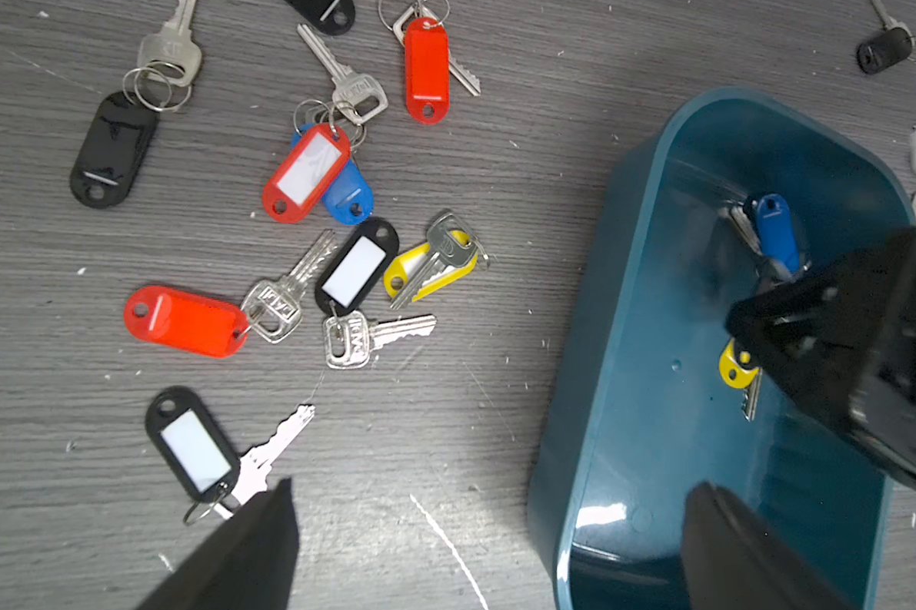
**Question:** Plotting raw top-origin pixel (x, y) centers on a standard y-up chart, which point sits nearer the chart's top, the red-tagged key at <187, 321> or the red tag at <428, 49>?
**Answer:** The red-tagged key

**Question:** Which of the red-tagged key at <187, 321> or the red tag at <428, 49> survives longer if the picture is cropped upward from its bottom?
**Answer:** The red tag

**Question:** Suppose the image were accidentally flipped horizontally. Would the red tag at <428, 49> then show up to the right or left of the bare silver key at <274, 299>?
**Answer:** Left

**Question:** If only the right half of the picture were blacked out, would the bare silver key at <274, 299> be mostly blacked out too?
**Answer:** No

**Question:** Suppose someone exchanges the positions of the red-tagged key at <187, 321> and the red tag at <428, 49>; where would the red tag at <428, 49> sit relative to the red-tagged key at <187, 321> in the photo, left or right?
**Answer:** Left

